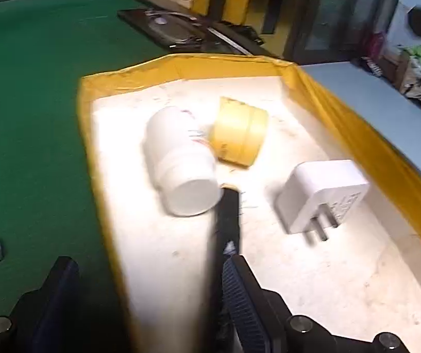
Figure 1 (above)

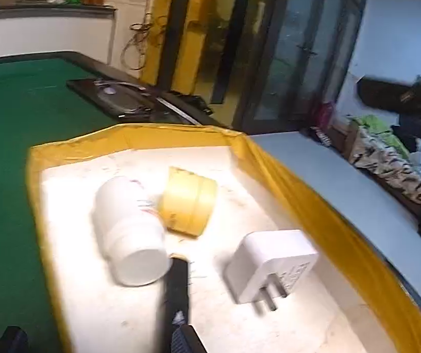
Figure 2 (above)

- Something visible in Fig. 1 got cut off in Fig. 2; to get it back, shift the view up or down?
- Down.
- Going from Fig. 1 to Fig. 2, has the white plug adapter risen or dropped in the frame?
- Dropped.
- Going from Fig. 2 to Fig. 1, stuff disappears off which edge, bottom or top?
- Top.
